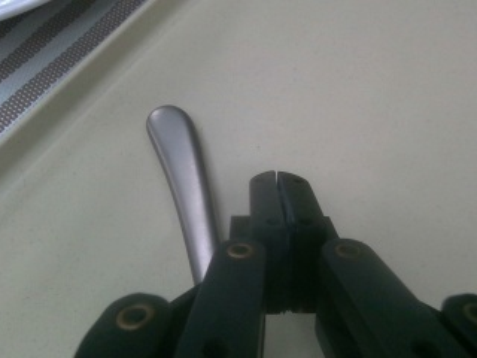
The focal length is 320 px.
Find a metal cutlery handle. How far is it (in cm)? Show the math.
Location: (184, 170)
Opposite edges: (174, 196), (208, 186)
Size in the image = sqrt((208 - 174)^2 + (196 - 186)^2) = 35 px
Real size ≈ 1.4 cm
Depth = focal length * real size / size in the image = 320 * 1.4 / 35 = 12.8 cm
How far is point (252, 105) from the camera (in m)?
0.140
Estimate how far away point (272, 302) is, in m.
0.077
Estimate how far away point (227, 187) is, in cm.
12.8
